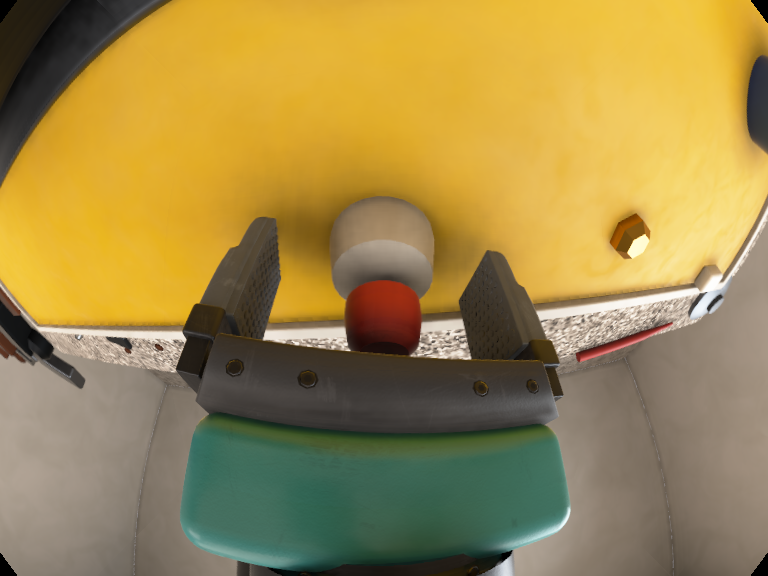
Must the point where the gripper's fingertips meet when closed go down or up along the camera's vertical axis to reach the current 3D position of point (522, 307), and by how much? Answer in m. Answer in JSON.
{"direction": "down", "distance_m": 0.019}

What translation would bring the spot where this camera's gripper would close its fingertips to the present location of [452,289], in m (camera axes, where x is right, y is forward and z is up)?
(0.044, 0.038, -0.012)

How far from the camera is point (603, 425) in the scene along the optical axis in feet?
5.783

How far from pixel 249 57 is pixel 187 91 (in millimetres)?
32

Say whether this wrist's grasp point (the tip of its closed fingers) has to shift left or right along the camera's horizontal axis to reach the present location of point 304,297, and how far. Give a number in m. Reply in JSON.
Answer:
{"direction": "left", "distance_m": 0.048}

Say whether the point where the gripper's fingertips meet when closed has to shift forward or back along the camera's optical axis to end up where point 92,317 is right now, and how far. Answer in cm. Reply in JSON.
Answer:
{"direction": "forward", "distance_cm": 6.6}

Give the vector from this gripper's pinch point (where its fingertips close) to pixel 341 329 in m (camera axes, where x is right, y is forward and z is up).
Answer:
(-0.026, 0.054, -0.039)

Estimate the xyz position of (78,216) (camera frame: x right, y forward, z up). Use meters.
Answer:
(-0.216, 0.108, 0.051)

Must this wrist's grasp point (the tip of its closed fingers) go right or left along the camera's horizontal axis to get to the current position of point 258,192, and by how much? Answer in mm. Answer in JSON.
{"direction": "left", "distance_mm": 57}

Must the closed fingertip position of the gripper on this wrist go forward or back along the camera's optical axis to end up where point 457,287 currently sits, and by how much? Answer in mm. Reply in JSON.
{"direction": "forward", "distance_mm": 37}

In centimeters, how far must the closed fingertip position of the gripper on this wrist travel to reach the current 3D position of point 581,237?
12.2

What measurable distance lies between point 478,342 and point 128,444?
336.2 cm

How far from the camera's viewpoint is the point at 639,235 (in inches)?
4.62

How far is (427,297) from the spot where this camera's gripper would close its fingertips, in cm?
5.5

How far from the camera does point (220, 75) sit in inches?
2.97

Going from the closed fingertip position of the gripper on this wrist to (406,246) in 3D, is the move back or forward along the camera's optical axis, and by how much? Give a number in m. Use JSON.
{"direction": "back", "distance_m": 0.022}

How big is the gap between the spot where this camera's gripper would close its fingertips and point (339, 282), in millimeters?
22

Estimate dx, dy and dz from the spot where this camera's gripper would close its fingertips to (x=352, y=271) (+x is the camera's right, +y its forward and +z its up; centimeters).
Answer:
(-1.1, -1.7, -0.5)

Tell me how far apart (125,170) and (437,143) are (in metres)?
0.162

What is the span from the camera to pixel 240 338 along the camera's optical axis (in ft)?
0.207
